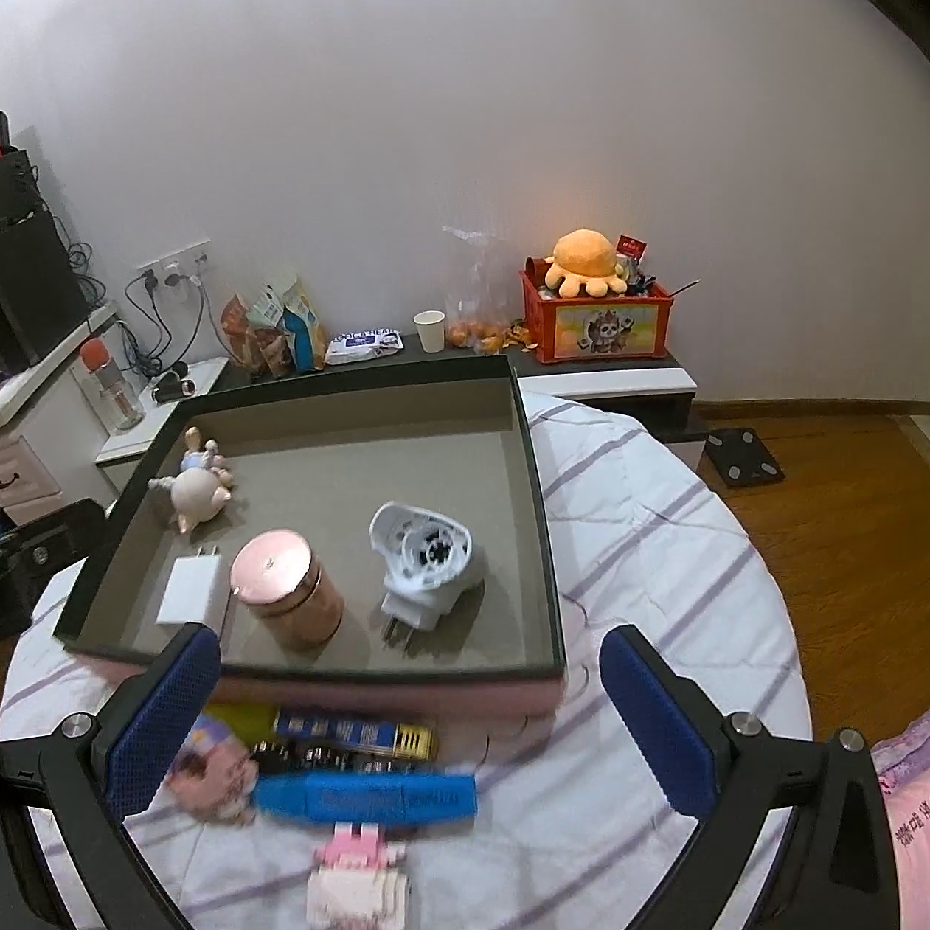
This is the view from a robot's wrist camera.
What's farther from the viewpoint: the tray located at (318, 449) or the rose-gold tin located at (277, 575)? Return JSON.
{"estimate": "tray"}

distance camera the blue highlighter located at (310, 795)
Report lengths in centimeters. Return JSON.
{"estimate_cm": 17.0}

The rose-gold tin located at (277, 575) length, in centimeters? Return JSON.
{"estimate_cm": 6.8}

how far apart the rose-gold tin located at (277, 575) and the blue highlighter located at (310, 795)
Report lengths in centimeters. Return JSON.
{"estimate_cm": 10.8}

